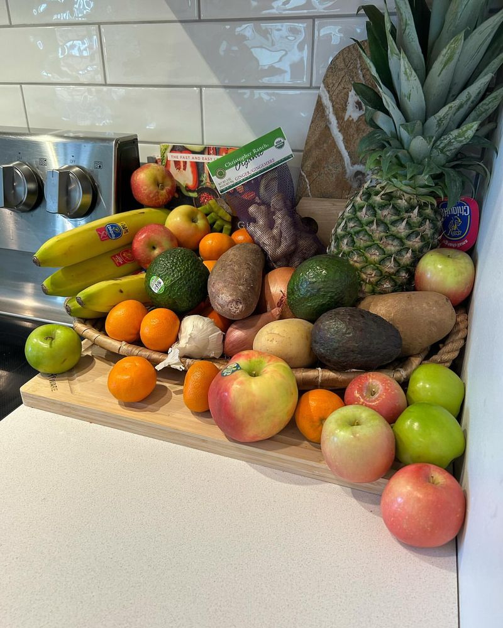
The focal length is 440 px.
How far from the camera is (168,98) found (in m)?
1.05

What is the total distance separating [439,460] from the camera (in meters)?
0.55

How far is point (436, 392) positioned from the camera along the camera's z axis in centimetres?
62

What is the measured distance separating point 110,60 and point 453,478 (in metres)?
1.13

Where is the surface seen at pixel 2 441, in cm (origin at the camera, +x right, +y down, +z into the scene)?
(-37, 19, 66)

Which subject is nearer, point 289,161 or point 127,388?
point 127,388

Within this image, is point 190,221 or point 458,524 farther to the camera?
point 190,221

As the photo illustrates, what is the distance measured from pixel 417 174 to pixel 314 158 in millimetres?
276

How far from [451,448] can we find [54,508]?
0.50m

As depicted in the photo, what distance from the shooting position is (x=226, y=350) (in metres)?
0.78

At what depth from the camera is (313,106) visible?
0.95 metres

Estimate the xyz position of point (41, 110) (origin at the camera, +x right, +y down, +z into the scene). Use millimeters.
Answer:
(-562, -547, 1186)

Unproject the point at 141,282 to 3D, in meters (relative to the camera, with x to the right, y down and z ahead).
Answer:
(-0.22, -0.06, 0.90)

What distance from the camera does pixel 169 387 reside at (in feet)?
2.48

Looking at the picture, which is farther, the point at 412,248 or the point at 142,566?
the point at 412,248

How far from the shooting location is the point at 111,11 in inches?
39.8

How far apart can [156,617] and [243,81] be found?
98 centimetres

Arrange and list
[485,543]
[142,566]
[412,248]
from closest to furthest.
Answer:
[485,543], [142,566], [412,248]

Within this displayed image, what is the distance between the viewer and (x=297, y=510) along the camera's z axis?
1.83 feet

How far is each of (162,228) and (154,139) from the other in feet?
1.05

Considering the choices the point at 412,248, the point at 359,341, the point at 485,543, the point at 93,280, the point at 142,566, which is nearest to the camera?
the point at 485,543

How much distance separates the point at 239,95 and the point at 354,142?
0.94ft

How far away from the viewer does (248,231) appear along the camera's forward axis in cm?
92
